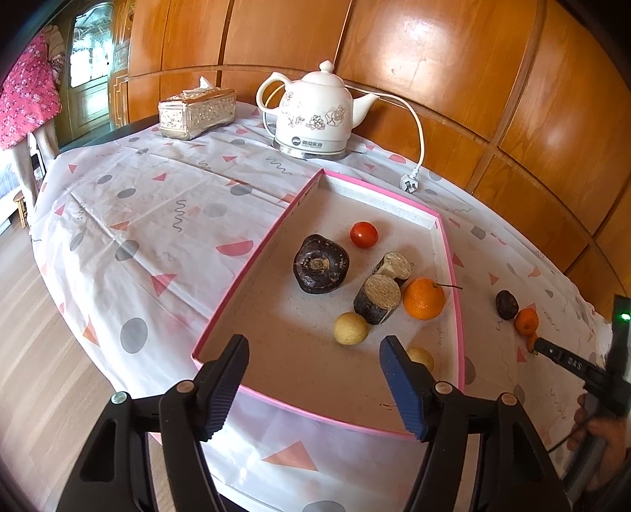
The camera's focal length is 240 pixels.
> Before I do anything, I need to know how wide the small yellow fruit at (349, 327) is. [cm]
Approx. 2.6 centimetres.
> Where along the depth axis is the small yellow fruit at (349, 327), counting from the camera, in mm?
Approx. 168 millimetres.
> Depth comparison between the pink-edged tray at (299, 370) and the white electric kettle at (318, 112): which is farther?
The white electric kettle.
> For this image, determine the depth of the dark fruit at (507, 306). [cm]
Approx. 24.5 centimetres.
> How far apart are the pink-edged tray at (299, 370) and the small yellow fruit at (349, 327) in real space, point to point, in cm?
Approx. 4.7 centimetres.
